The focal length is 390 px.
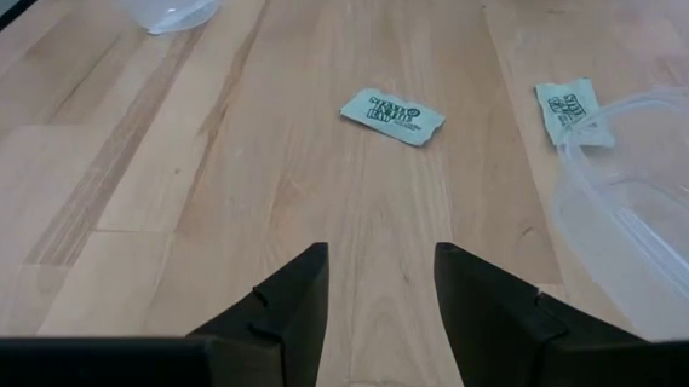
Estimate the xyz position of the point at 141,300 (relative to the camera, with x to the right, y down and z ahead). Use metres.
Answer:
(-0.094, 0.050, 0.180)

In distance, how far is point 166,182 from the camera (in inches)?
8.88

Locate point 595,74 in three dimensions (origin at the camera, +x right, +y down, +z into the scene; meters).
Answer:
(0.175, -0.083, 0.271)

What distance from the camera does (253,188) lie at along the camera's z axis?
0.720 feet

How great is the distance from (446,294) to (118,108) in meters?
0.266

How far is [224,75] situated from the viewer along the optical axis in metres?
0.288

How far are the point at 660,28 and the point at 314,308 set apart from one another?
0.370m

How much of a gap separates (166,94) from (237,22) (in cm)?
10.5

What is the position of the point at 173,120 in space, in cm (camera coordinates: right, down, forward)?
(-11.4, -4.9, 25.9)

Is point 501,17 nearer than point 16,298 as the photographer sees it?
No

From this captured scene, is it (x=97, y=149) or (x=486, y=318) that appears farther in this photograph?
(x=97, y=149)

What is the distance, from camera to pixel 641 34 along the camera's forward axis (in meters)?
0.299

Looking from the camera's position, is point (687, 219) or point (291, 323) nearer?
point (291, 323)

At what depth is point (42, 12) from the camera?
365 millimetres

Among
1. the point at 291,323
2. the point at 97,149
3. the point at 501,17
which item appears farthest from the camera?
the point at 501,17

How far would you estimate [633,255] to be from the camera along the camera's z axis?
0.178 m

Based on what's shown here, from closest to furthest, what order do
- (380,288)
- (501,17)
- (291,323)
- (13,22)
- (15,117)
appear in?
(291,323), (380,288), (15,117), (501,17), (13,22)

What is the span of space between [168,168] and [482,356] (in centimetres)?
20.8

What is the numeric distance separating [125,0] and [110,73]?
2.28 inches

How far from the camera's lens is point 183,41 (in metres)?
0.321

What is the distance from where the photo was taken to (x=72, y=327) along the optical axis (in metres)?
0.173

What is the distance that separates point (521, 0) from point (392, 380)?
0.334m

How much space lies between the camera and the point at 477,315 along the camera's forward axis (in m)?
0.079
